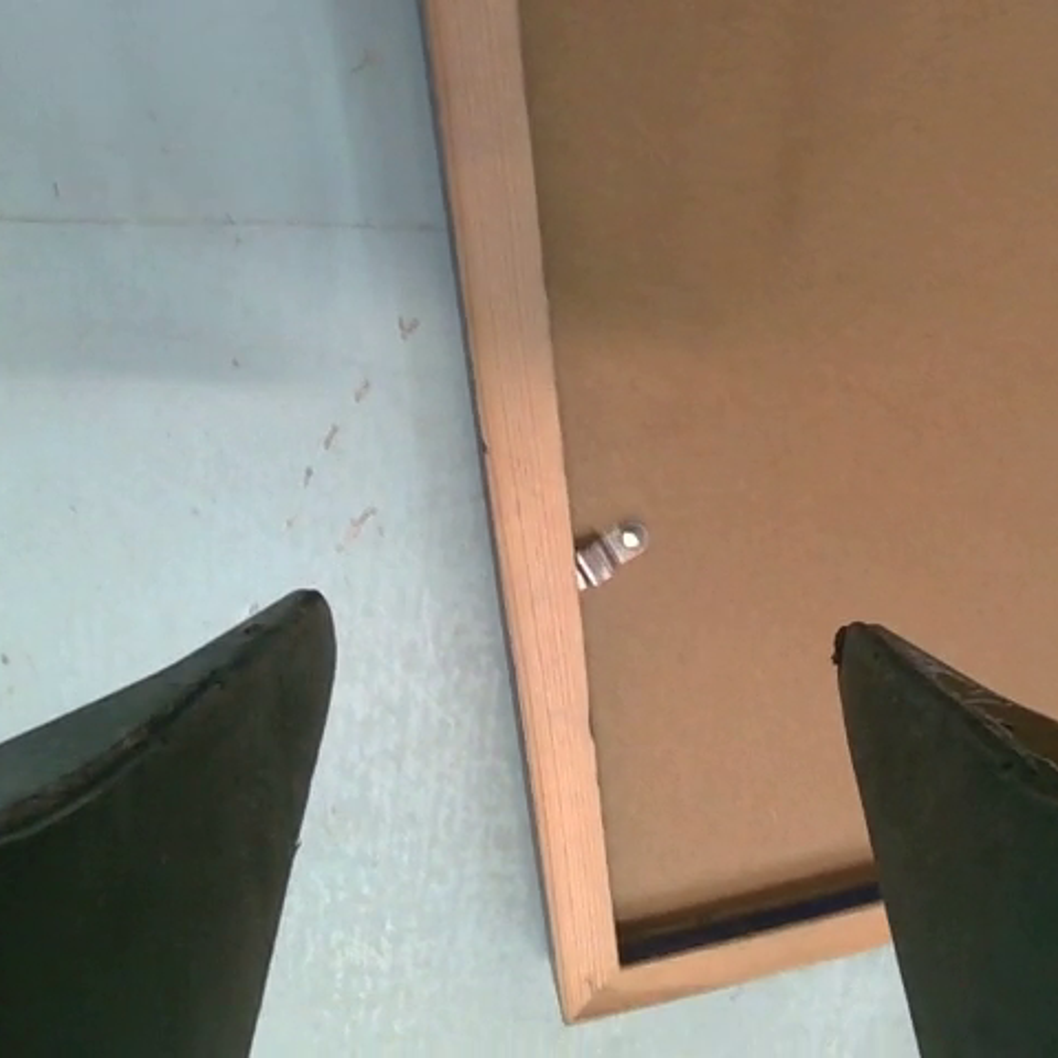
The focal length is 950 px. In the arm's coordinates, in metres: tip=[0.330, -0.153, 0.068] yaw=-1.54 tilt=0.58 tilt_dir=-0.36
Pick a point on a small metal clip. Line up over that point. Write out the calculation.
Small metal clip: pixel (611, 549)
Going straight down, the gripper lands at: (535, 555)
Offset right in the image ~ 0.018 m
Offset up in the image ~ -0.003 m
Image right, in the arm's axes = (cos(yaw), sin(yaw)) = (cos(-1.54), sin(-1.54)) = (0.031, -1.000)
Image up, in the arm's axes = (-sin(yaw), cos(yaw)) = (1.000, 0.031)
Move = offset right * image right + offset up * image up = 0.018 * (0.031, -1.000) + (-0.003) * (1.000, 0.031) = (-0.002, -0.018) m
New position = tip + move = (0.330, -0.153) + (-0.002, -0.018) = (0.328, -0.171) m
Distance to move = sqrt((-0.002)**2 + (-0.018)**2) = 0.018 m
Lined up already (within 0.02 m)? 0.018 < 0.02, so yes
